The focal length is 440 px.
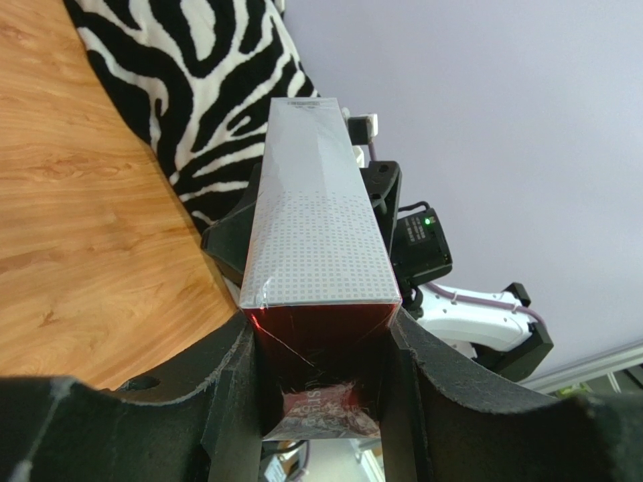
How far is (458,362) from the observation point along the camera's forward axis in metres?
0.085

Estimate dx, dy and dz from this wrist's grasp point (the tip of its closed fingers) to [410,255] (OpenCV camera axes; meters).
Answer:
(0.077, -0.008, 0.234)

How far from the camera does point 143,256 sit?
0.594 m

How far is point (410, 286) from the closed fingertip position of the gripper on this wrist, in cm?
28.0

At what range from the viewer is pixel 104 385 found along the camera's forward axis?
17.82 inches

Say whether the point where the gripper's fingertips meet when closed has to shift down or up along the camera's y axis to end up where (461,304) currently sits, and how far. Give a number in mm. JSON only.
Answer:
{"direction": "down", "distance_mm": 53}

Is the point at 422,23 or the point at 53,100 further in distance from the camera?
the point at 422,23

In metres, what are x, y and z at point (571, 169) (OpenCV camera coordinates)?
(0.478, -0.138, 0.822)

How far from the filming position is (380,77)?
86.5cm

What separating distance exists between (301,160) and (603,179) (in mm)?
850

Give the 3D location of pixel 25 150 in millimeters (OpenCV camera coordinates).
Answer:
(-332, -101, 488)

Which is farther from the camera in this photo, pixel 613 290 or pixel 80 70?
pixel 613 290

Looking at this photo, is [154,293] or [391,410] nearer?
[391,410]

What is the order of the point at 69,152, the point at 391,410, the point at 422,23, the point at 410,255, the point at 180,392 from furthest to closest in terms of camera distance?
the point at 422,23 → the point at 69,152 → the point at 410,255 → the point at 391,410 → the point at 180,392

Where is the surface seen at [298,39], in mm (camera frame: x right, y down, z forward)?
(-47, -411, 886)

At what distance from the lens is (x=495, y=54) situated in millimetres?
818

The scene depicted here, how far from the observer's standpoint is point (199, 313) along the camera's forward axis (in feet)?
2.163

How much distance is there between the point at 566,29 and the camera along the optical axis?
2.583 ft

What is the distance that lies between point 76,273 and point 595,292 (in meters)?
0.895

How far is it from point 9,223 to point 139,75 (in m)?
0.357

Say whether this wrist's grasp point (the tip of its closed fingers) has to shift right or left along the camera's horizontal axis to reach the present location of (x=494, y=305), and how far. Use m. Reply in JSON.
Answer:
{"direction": "right", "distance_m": 0.208}

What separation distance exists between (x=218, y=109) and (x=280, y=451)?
0.542 m

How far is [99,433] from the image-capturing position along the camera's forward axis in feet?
0.121

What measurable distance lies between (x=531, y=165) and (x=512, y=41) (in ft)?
0.768

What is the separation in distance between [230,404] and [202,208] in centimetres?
68.9

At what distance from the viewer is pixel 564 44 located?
31.19 inches

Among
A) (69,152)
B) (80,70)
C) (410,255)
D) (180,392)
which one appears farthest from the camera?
(80,70)
